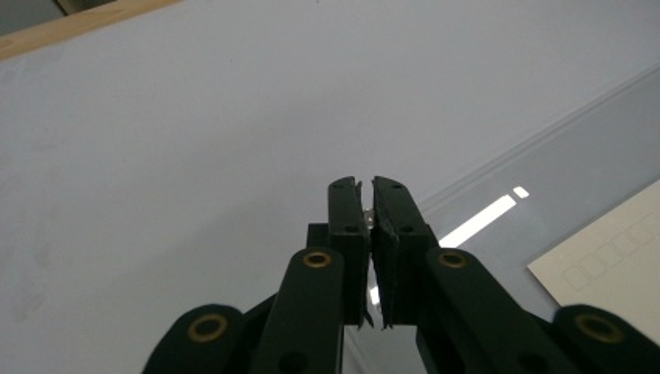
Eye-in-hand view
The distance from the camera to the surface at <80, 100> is 20.5 centimeters.
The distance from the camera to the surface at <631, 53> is 21.6 centimeters.
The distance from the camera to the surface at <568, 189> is 16.8 centimeters.
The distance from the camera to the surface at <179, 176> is 17.6 centimeters.
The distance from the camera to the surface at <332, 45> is 22.6 centimeters.
